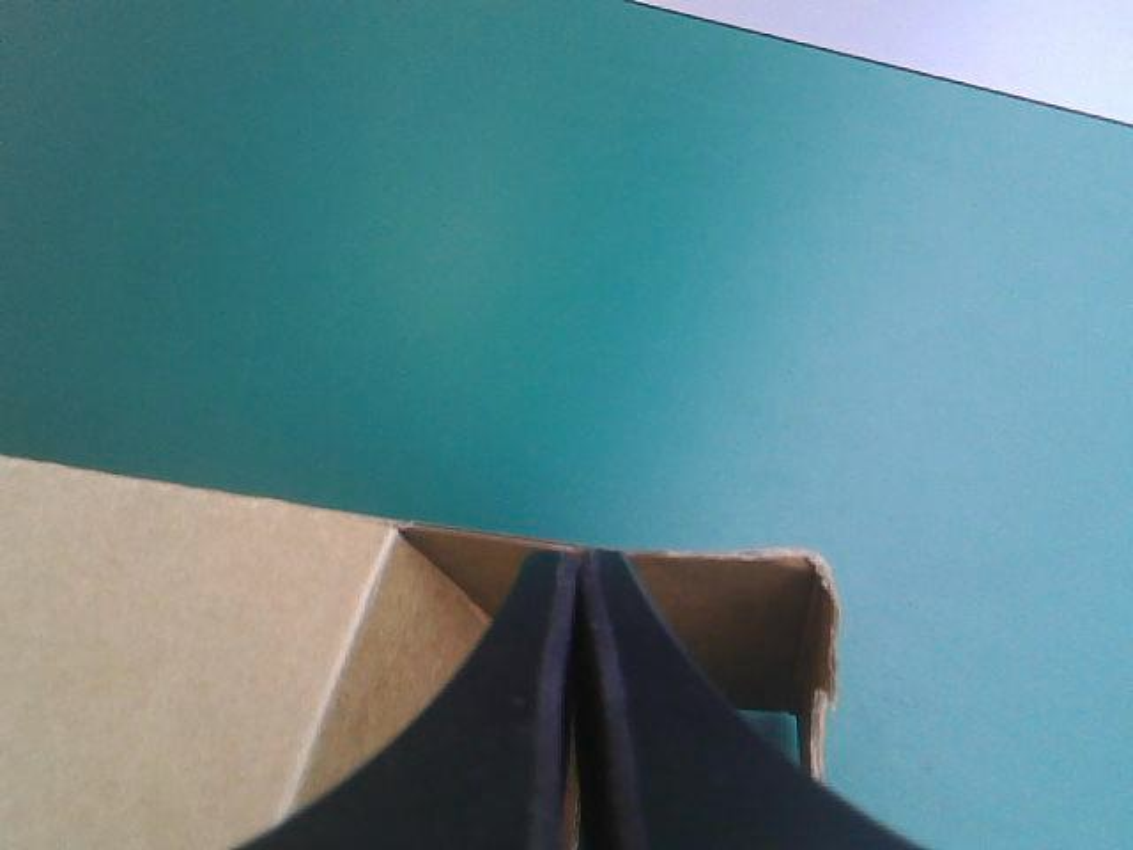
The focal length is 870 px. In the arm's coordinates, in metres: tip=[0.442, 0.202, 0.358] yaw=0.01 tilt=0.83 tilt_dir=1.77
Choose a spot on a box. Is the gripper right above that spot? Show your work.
Box: pixel (215, 650)
Spot straight below the gripper: (691, 745)
Error right in the image: about -0.094 m
Error up in the image: about 0.007 m
Image right, in the arm's axes = (cos(yaw), sin(yaw)) = (cos(0.01), sin(0.01)) = (1.000, 0.010)
Image up, in the arm's axes = (-sin(yaw), cos(yaw)) = (-0.010, 1.000)
Move = error right * image right + error up * image up = -0.094 * (1.000, 0.010) + 0.007 * (-0.010, 1.000) = (-0.094, 0.006) m
Goal = tip + move = (0.442, 0.202) + (-0.094, 0.006) = (0.348, 0.208) m
Length of the move = sqrt((-0.094)^2 + 0.006^2) = 0.094 m
Lined up (within 0.02 m)? 0.094 >= 0.02, so no
